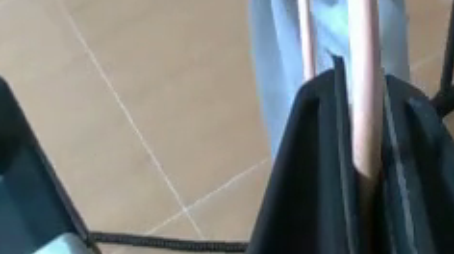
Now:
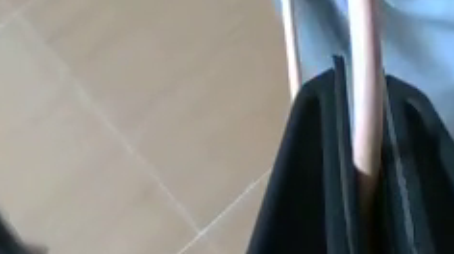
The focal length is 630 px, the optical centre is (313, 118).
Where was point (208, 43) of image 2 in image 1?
[224, 38]
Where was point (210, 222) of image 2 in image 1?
[195, 201]
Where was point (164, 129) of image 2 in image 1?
[167, 109]
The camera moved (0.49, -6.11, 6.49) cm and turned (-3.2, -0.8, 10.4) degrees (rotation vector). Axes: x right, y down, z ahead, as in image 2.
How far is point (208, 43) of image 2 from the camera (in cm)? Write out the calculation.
Same point in image 1: (224, 38)
Lens distortion: small
Without the rotation = (224, 38) rotated by (3.2, 0.8, -10.4) degrees = (216, 19)
Shift in y = 19 - 43 = -24 px
Pixels from centre = 19 - 118 = -99 px
Depth = (focal length * move down - pixels from centre * move ahead) / shift = (630 * (-6.11) - (-99) * 6.49) / (-24) = (-3849.3 - (-642.51)) / (-24) = -3206.79 / (-24) = 133.6 cm
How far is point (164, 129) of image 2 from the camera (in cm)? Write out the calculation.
Same point in image 1: (167, 109)
Lens distortion: small
Without the rotation = (167, 109) rotated by (3.2, 0.8, -10.4) degrees = (174, 100)
Shift in y = 100 - 129 = -29 px
Pixels from centre = 100 - 118 = -18 px
Depth = (focal length * move down - pixels from centre * move ahead) / shift = (630 * (-6.11) - (-18) * 6.49) / (-29) = (-3849.3 - (-116.82)) / (-29) = -3732.48 / (-29) = 128.7 cm
